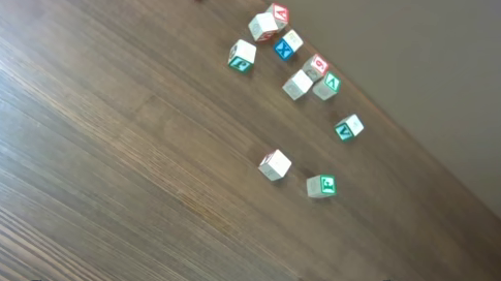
(1) How far from the camera would you say the cube near (276, 164) is? Measure in centimeters.
Solution: 48.1 centimetres
(2) Teleop here, how wide is the cube near (276, 164) so I can set the jaws? Measure in centimeters.
Solution: 3.9 centimetres
